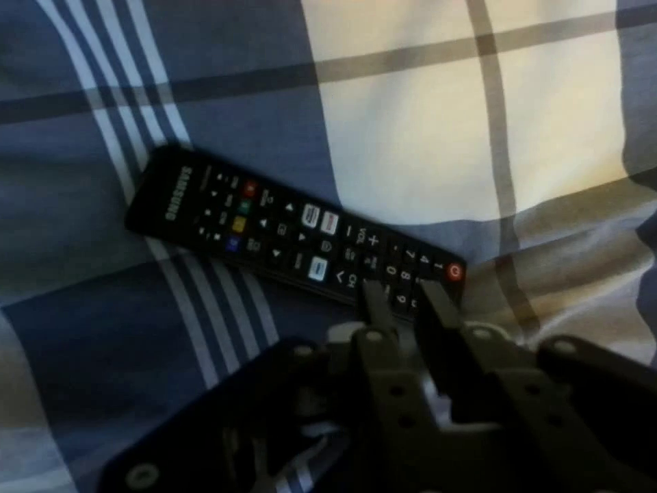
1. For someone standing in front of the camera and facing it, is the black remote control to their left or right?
right
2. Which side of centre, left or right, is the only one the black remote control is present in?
left
